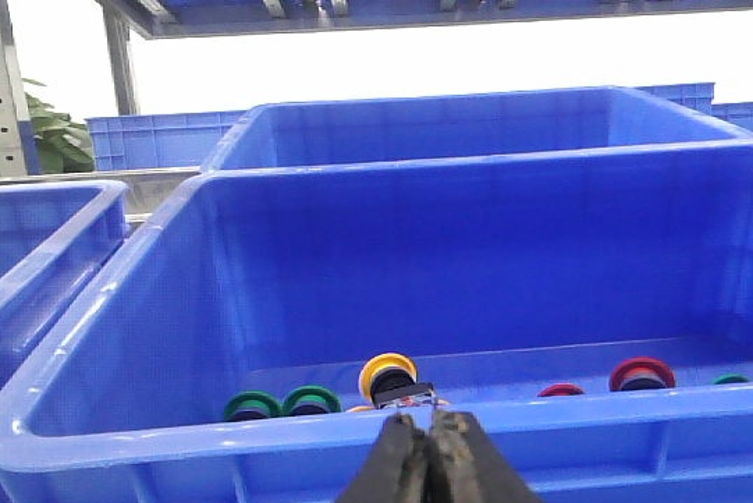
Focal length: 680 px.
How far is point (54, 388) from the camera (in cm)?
24.2
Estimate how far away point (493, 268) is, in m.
0.525
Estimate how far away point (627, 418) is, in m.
0.208
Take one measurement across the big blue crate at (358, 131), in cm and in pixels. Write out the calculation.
Actual size ~ 43.6 cm
Edges: (223, 138), (698, 113)
Size in pixels = sqrt((698 - 223)**2 + (138 - 113)**2) = 476 px
